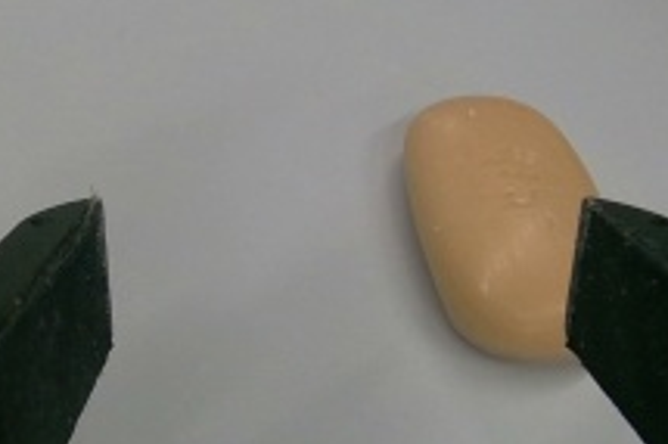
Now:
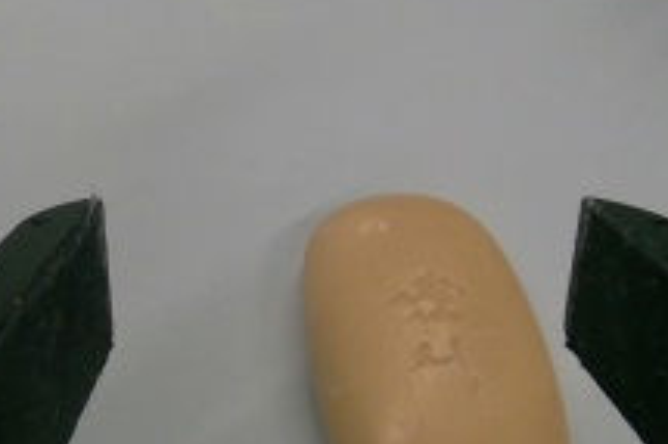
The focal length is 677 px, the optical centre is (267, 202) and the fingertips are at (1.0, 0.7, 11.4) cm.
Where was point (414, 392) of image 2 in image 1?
[503, 228]
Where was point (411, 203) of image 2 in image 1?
[489, 104]
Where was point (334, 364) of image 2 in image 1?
[435, 210]
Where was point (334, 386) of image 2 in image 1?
[436, 224]
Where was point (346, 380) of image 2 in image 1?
[447, 221]
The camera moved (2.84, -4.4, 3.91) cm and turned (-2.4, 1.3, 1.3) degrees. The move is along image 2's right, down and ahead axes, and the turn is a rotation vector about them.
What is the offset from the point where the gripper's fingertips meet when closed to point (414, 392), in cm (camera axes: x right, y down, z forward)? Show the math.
In image 1: (503, 228)
Lens distortion: small
Corrected for the turn = (503, 228) rotated by (2.4, -1.3, -1.3) degrees = (486, 194)
Shift in y = 194 - 392 = -198 px
Pixels from centre = 194 - 202 = -8 px
Depth = (focal length · move down - pixels from centre · move ahead) / shift = (677 · (-4.4) - (-8) · 3.91) / (-198) = (-2978.8 - (-31.28)) / (-198) = -2947.52 / (-198) = 14.9 cm
Right of the camera = (x - centre x) · depth / focal length = (414 - 267) · 14.9 / 677 = 3.2 cm
Down from the camera = (y - centre y) · depth / focal length = (392 - 202) · 14.9 / 677 = 4.2 cm
Offset = (right, down, depth) - fingertips = (3.2, 4.2, 14.9) - (1.0, 0.7, 11.4) = (2.2, 3.5, 3.5) cm
Between the fingers? no
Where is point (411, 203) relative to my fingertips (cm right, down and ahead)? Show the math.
In image 1: (489, 104)
Lens distortion: small
Corrected for the turn = (489, 104) rotated by (2.4, -1.3, -1.3) degrees = (471, 71)
Shift in y = 71 - 203 = -132 px
Pixels from centre = 71 - 202 = -131 px
Depth = (focal length · move down - pixels from centre · move ahead) / shift = (677 · (-4.4) - (-131) · 3.91) / (-132) = (-2978.8 - (-512.21)) / (-132) = -2466.59 / (-132) = 18.7 cm
Right of the camera = (x - centre x) · depth / focal length = (411 - 267) · 18.7 / 677 = 4.0 cm
Down from the camera = (y - centre y) · depth / focal length = (203 - 202) · 18.7 / 677 = 0.0 cm
Offset = (right, down, depth) - fingertips = (4.0, 0.0, 18.7) - (1.0, 0.7, 11.4) = (3.0, -0.7, 7.3) cm
Between the fingers? no
